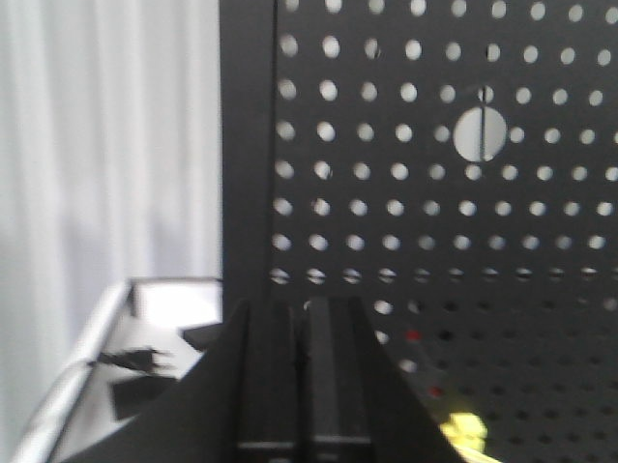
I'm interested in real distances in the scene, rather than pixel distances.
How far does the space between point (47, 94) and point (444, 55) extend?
862 mm

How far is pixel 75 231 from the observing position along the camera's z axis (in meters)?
0.94

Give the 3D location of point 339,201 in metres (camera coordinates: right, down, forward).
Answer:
(0.013, -0.013, 0.204)

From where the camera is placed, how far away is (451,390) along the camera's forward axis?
9.56 inches

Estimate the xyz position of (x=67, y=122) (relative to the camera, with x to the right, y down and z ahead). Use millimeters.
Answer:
(-448, -203, 874)

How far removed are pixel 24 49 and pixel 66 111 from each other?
124mm

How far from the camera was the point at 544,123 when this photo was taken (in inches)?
8.14

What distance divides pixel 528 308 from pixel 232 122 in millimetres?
164

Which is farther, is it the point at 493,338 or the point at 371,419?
the point at 493,338

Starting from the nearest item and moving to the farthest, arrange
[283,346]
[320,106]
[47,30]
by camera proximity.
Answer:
[283,346], [320,106], [47,30]

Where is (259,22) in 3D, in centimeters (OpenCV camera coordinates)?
(-1.9, -7.9, 17.8)

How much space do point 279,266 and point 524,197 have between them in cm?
11.4

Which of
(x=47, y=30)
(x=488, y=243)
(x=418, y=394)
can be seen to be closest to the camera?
(x=488, y=243)

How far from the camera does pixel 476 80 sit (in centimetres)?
19.7

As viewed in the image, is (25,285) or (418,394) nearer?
(418,394)

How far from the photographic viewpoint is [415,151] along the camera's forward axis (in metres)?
0.20

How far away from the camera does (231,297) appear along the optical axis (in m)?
0.21

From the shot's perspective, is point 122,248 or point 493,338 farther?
point 122,248

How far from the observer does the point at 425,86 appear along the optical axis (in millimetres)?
194

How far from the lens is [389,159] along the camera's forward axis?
202 mm

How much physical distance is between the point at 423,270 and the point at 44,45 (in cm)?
86.5

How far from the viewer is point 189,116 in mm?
919

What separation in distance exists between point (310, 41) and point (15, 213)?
92.3 centimetres
